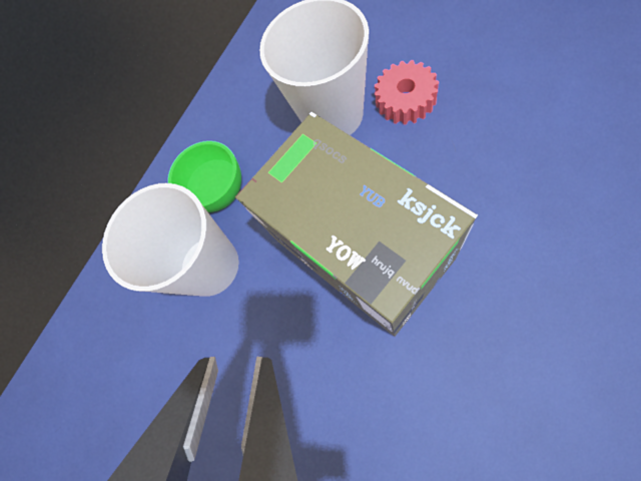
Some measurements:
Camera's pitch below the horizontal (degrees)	68 deg
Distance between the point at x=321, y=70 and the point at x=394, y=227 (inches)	8 inches
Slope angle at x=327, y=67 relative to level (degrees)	82 deg
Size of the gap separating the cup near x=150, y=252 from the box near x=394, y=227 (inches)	1 inch
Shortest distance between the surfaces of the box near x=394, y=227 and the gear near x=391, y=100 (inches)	3 inches
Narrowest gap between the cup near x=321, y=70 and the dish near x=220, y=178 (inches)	3 inches
